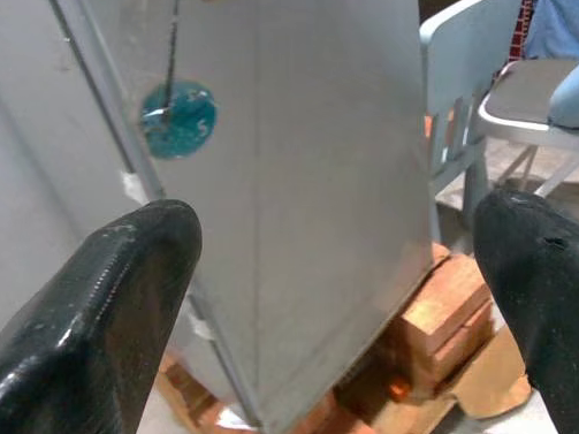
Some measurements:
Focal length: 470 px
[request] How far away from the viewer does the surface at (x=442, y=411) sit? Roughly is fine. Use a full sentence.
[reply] Along the camera's viewing axis, the surface at (x=442, y=411) is 80 centimetres out.
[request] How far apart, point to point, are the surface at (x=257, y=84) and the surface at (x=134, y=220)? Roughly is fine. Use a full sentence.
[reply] Taking depth into account, the surface at (x=257, y=84) and the surface at (x=134, y=220) are 39 centimetres apart.
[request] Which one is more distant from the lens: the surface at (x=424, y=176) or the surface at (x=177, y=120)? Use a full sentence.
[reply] Comparing the surface at (x=424, y=176) with the surface at (x=177, y=120), the object at greater depth is the surface at (x=424, y=176).
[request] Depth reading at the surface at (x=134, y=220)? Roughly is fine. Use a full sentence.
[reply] In camera coordinates, the surface at (x=134, y=220) has a depth of 8 centimetres.
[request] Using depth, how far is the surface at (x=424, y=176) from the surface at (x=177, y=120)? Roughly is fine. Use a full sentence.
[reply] A straight line from the surface at (x=424, y=176) to the surface at (x=177, y=120) would be 49 centimetres long.
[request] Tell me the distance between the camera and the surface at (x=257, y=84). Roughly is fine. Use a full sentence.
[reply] The distance from the camera to the surface at (x=257, y=84) comes out to 45 centimetres.
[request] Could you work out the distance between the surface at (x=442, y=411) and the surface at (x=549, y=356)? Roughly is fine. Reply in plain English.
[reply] Straight-line distance, the surface at (x=442, y=411) to the surface at (x=549, y=356): 82 centimetres.
